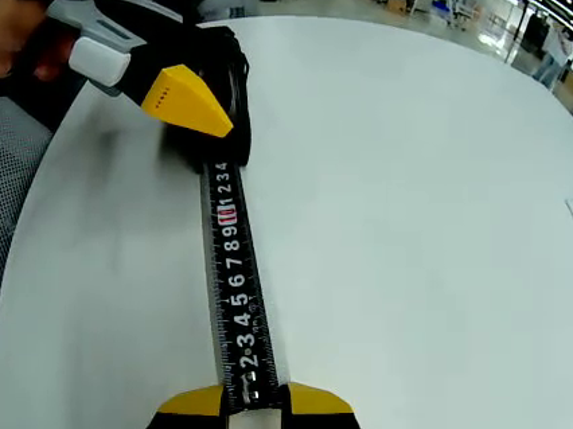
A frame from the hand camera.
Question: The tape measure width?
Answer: 22 millimetres.

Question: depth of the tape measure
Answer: 105 millimetres.

